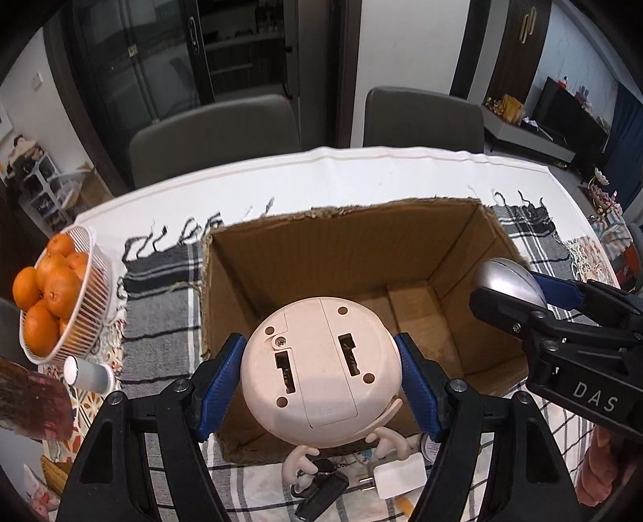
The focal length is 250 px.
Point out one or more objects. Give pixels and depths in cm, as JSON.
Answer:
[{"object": "open cardboard box", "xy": [346, 257], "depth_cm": 21.7}, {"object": "white charger", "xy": [400, 478], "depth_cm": 17.5}, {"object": "round cream toy", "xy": [322, 361], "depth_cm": 9.1}]

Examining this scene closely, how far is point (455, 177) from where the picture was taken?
1.412 feet

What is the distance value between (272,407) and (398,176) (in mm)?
440

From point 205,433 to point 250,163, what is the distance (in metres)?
0.470

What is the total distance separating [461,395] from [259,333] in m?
0.084

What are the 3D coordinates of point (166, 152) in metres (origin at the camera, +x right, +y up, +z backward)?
(-0.316, 0.249, -0.396)

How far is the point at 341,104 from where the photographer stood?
1.082 meters

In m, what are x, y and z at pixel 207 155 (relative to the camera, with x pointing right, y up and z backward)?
(-0.228, 0.240, -0.426)

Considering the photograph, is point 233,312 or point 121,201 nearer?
point 233,312

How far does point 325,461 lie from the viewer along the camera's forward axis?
201 millimetres

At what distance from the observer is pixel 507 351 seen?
0.172m

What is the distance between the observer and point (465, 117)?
47.3 cm

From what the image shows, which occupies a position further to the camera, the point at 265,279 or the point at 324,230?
the point at 265,279

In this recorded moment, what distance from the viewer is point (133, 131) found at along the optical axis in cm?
96.8

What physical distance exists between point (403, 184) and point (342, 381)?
40.4cm

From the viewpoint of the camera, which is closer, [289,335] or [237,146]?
[289,335]

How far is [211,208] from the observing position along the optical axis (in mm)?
376

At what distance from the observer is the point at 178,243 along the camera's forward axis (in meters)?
0.339
